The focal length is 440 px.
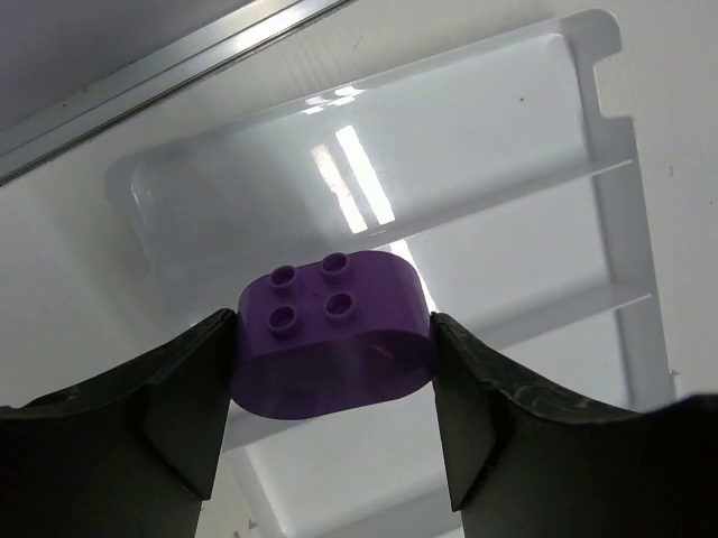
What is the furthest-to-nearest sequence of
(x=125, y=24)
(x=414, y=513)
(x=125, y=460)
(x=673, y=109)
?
1. (x=414, y=513)
2. (x=673, y=109)
3. (x=125, y=24)
4. (x=125, y=460)

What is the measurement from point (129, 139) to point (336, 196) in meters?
0.12

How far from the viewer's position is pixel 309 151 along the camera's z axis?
249 millimetres

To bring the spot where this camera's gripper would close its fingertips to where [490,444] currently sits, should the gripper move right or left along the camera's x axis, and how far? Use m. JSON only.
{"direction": "right", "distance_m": 0.032}

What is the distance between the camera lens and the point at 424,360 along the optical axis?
0.418 feet

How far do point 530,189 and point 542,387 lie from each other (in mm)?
216

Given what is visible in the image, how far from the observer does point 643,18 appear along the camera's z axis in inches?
10.32

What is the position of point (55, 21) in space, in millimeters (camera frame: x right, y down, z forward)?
(-137, -117, 203)

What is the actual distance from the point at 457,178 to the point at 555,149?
65mm

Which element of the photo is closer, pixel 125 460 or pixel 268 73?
pixel 125 460

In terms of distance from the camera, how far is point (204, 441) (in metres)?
0.11

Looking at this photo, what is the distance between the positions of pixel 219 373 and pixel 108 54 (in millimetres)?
200

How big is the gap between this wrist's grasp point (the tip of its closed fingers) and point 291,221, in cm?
11.9

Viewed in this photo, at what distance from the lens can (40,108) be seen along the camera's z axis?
233mm

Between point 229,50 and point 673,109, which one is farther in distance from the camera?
point 673,109

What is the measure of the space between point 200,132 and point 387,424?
21.5cm

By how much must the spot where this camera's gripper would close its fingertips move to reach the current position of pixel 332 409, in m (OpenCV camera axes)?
(0.000, 0.027, -0.009)

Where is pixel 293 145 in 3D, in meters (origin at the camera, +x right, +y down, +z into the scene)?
(-0.032, -0.072, 0.247)

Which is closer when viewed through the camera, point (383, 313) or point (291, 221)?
point (383, 313)

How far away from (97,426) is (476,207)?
244mm

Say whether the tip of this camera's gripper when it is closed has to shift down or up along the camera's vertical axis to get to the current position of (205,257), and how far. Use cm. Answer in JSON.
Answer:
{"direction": "up", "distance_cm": 2.6}

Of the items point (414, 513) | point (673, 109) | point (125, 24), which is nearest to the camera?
point (125, 24)

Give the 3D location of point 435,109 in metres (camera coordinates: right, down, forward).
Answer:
(0.049, -0.095, 0.254)

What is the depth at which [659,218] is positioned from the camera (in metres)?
0.29

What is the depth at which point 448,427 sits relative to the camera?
0.12m

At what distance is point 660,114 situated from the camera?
0.28 meters

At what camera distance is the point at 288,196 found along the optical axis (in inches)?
9.93
